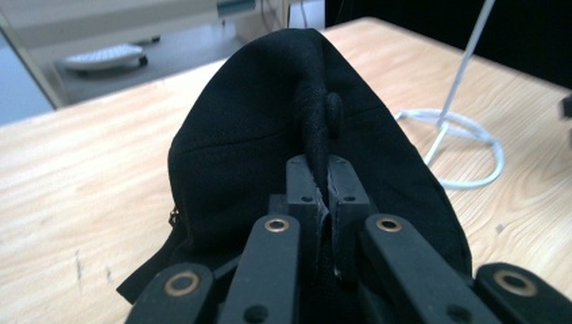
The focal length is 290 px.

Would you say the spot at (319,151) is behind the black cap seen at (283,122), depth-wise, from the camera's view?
No
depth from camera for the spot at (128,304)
0.221 meters
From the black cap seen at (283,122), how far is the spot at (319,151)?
0.037 meters
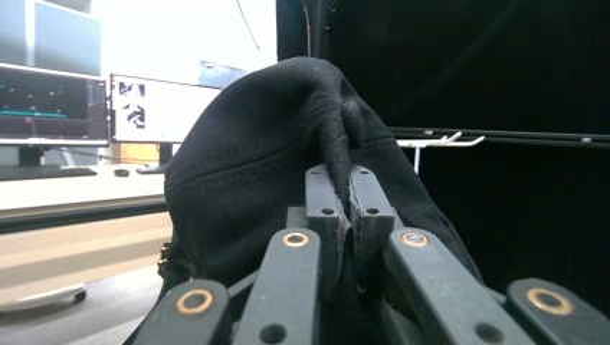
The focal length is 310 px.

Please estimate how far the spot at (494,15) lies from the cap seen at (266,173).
1.260 meters
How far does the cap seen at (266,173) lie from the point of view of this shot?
0.134 meters
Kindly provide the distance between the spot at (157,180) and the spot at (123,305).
0.689 meters
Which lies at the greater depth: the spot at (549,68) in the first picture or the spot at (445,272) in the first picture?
The spot at (549,68) in the first picture
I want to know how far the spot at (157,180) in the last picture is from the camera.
1.485 meters
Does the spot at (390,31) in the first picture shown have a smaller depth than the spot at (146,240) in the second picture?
Yes
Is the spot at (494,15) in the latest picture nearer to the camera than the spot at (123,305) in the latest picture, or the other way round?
The spot at (494,15) in the latest picture
